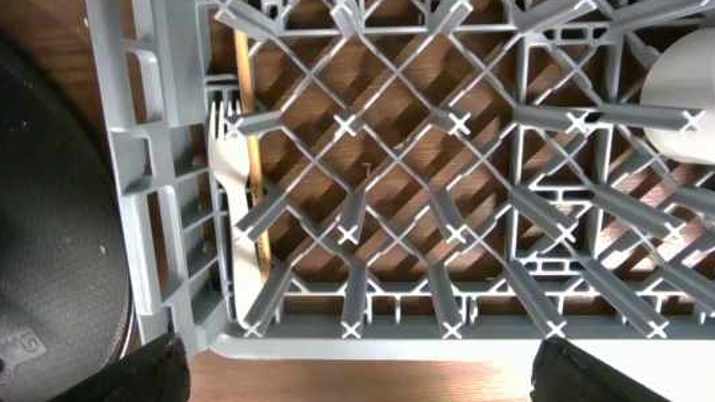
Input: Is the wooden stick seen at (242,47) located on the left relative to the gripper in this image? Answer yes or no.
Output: yes
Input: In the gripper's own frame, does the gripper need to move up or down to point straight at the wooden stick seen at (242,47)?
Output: up
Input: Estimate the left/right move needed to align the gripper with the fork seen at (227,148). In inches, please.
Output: left 3 inches
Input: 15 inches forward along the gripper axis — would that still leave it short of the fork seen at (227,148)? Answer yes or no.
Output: no
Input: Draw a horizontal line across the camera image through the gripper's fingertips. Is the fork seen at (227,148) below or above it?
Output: above
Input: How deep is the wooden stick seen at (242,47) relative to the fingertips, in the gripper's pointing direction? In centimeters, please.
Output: around 21 centimeters
